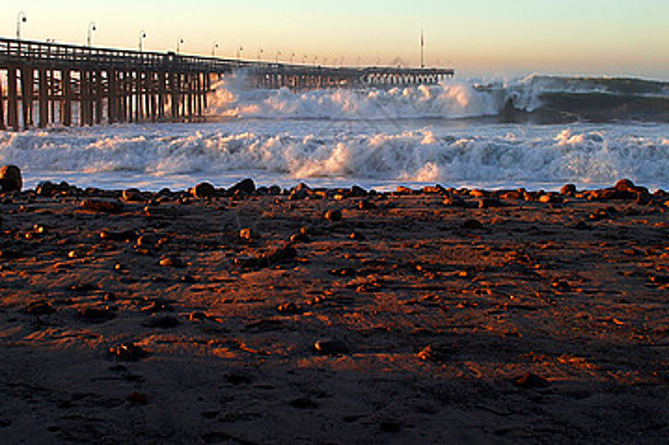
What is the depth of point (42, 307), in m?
5.457
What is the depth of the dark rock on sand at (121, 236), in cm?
825.0
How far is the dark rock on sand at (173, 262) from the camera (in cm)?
705.9
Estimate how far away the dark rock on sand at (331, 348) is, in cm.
470.9
